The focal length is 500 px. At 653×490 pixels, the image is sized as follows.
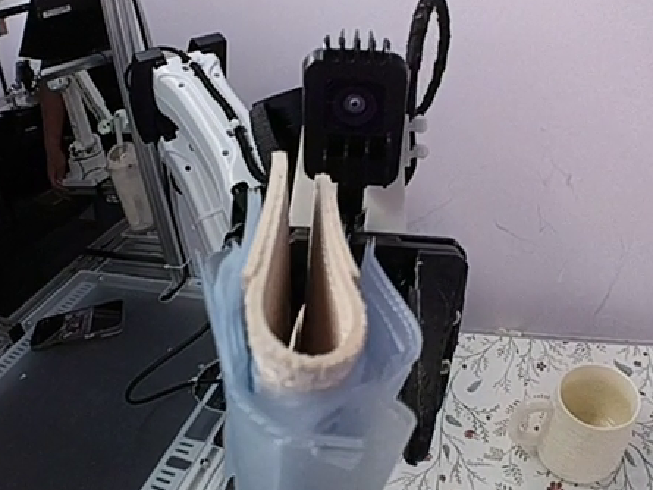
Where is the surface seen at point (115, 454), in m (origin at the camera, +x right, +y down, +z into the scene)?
(-0.242, 0.247, 0.513)

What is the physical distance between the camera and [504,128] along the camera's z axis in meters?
0.574

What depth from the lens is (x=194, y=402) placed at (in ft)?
1.913

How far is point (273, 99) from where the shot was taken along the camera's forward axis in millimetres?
259

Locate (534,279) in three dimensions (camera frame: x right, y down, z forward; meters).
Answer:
(0.291, 0.048, 0.658)

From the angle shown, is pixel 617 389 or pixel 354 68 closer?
pixel 354 68

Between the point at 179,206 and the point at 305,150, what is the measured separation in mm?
635

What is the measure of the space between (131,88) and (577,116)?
0.497m

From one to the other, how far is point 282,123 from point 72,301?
713 millimetres

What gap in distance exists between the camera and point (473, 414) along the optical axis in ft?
1.757

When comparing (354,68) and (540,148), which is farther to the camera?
(540,148)

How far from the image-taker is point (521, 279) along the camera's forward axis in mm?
665

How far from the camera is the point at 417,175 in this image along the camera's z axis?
639 mm

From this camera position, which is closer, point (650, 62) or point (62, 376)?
point (650, 62)

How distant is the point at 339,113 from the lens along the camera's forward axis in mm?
169

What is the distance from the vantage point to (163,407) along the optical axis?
578 mm

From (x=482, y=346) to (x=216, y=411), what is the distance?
347mm

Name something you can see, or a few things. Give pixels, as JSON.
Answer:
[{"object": "upright card holder", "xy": [304, 278]}]
